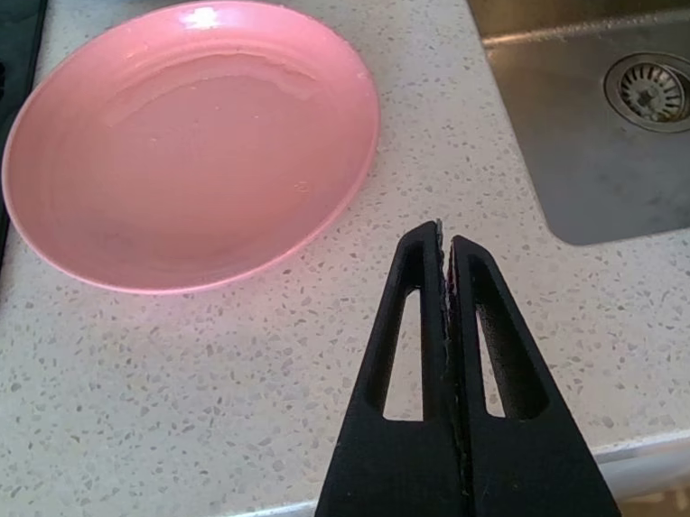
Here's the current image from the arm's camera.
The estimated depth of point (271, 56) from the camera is 37 centimetres.
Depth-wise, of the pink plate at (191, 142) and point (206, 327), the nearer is point (206, 327).
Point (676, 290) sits 28 centimetres from the camera.
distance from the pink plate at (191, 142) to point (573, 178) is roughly 38 centimetres
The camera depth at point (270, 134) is 35 centimetres.
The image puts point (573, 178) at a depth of 56 centimetres.
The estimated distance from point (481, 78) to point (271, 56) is 13 centimetres.
